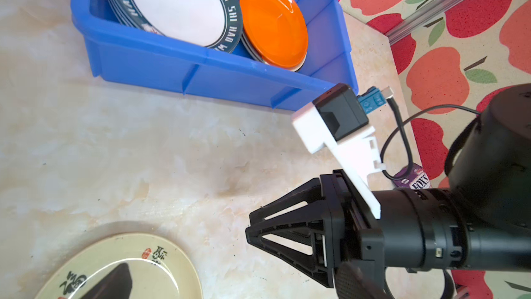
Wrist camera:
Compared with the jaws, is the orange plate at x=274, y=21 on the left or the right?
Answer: That's right.
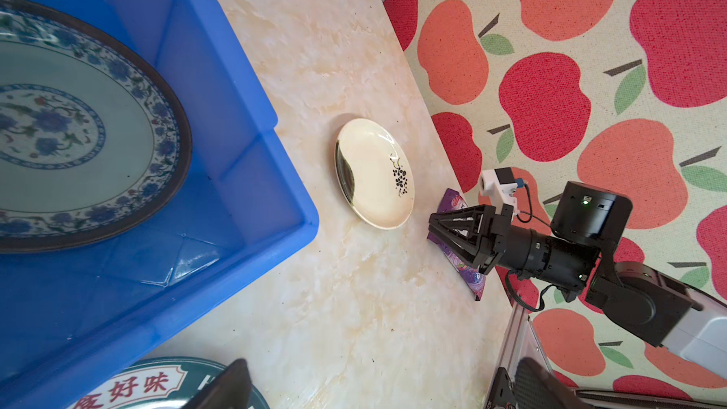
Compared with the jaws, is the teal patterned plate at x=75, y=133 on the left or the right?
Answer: That's left.
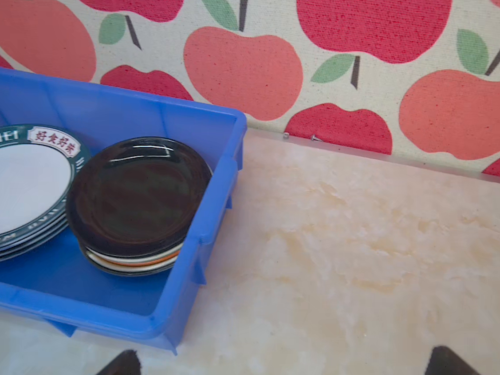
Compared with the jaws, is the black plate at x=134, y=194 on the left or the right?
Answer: That's left.
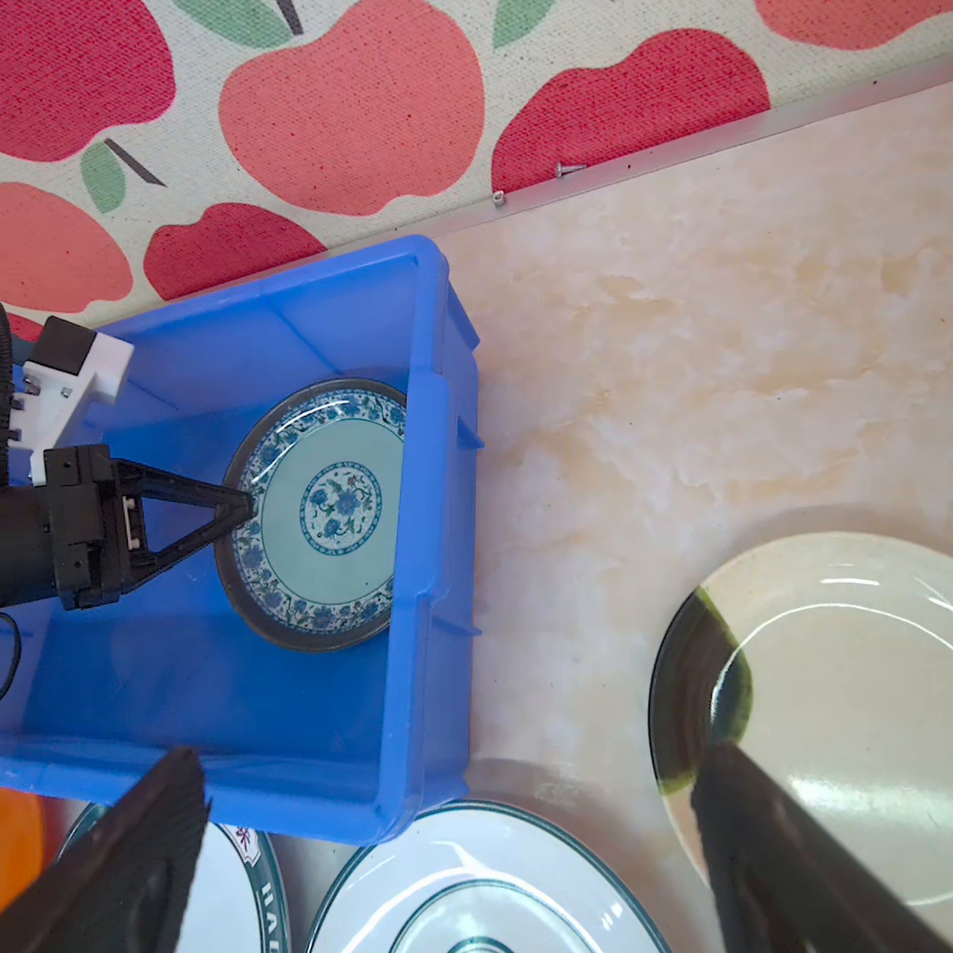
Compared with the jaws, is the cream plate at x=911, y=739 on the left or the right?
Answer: That's right.
